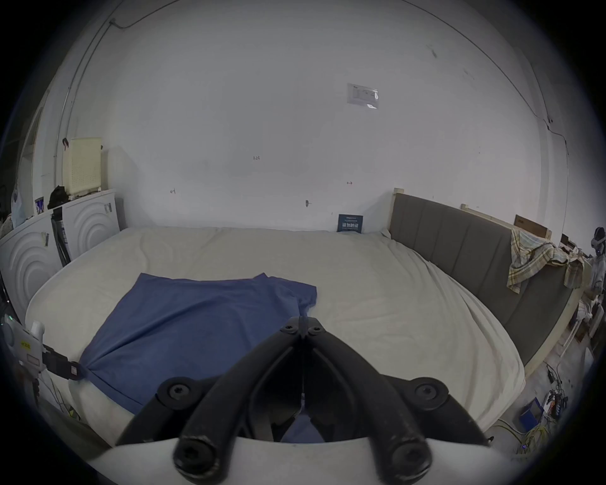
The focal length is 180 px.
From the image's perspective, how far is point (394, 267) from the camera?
27.20 inches

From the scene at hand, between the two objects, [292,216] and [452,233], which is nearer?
[452,233]

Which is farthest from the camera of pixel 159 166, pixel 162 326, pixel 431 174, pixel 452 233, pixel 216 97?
pixel 431 174

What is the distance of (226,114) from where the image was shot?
0.91 m

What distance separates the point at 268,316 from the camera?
1.393 feet

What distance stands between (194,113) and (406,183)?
5.273ft

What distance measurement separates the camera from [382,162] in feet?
3.56

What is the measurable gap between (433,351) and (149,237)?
1405 millimetres

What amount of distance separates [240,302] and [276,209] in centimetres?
78.9

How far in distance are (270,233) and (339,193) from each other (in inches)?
20.58

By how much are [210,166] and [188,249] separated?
23.77 inches

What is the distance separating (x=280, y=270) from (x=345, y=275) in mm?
243

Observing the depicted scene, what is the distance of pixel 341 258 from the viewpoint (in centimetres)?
77.5

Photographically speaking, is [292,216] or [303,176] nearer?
[303,176]

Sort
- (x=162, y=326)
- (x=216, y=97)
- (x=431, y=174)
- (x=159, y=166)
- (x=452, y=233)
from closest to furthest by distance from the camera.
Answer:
(x=162, y=326) < (x=452, y=233) < (x=216, y=97) < (x=159, y=166) < (x=431, y=174)

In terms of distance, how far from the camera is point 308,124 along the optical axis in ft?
3.21

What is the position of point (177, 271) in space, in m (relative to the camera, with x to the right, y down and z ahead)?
(-0.472, 0.109, 0.566)

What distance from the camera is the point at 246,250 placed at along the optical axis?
2.634ft

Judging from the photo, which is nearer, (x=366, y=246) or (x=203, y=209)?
(x=366, y=246)

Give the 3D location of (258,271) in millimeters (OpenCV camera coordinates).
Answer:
(-164, 105, 641)

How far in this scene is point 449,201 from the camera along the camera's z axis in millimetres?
1208

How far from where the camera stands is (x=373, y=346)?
0.35 metres

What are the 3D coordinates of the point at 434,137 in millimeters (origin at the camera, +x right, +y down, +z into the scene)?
(1050, -839, 1010)
